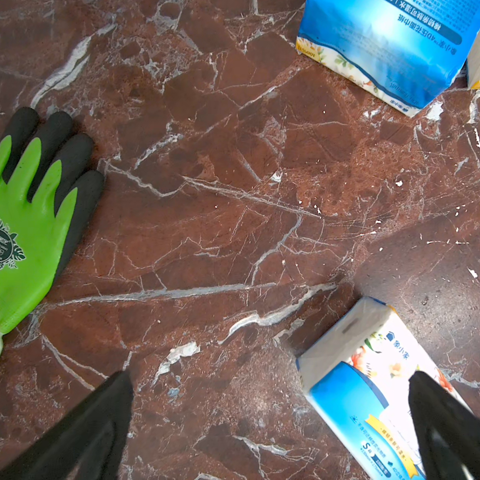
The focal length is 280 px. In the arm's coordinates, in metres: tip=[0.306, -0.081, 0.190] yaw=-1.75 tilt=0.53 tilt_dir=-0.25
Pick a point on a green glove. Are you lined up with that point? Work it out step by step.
Green glove: at (1, 260)
Spot straight below the gripper: (265, 295)
Offset right in the image ≈ -0.236 m
Offset up in the image ≈ 0.035 m
Image right, in the arm's axes = (cos(yaw), sin(yaw)) = (cos(-1.75), sin(-1.75)) = (-0.178, -0.984)
Image up, in the arm's axes = (-sin(yaw), cos(yaw)) = (0.984, -0.178)
Move = offset right · image right + offset up · image up = -0.236 · (-0.178, -0.984) + 0.035 · (0.984, -0.178) = (0.076, 0.226) m
Goal = tip + move = (0.306, -0.081) + (0.076, 0.226) = (0.382, 0.145) m
Length of the move = √(0.076² + 0.226²) = 0.238 m
Lined up (within 0.02 m)? 0.238 ≥ 0.02, so no
